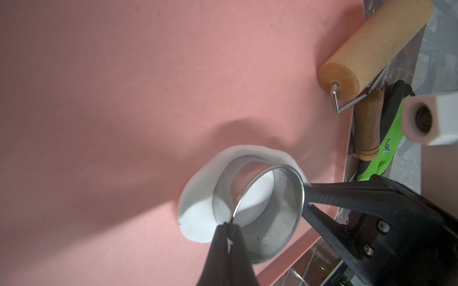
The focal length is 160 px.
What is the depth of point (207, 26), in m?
0.10
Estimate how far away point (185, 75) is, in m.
0.10
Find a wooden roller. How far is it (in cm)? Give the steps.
Location: (379, 40)
Edges: (359, 28), (391, 59)
Span in the image = √((391 − 359)² + (59 − 28)²) = 45 px
Real span ≈ 3.7 cm
Depth = focal length × real span / span in the image = 160 × 3.7 / 45 = 13.2 cm
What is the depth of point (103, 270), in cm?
9.4
